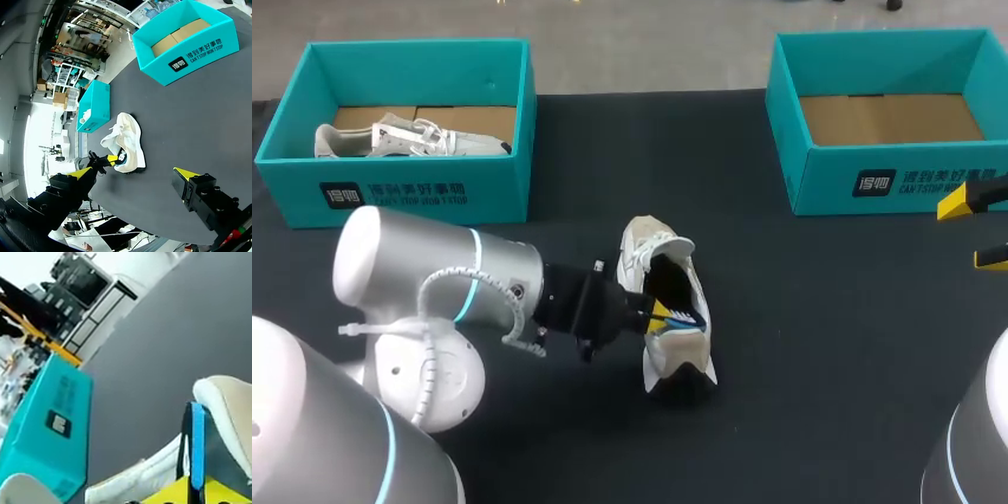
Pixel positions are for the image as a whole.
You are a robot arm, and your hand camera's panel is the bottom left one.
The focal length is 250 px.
Estimate the distance between the camera and the spot at pixel (54,473). Round it. Write numbers in words.
Forty centimetres

Estimate the distance between the camera and the spot at pixel (48,326). Round it. Write numbers in words.
Two hundred fifty centimetres

Estimate the distance between the camera and the spot at pixel (135,348). Round it. Write numbers in words.
Fifty-nine centimetres

Estimate the distance between the camera and the spot at pixel (119,448). Round it. Write numbers in words.
Thirty-eight centimetres

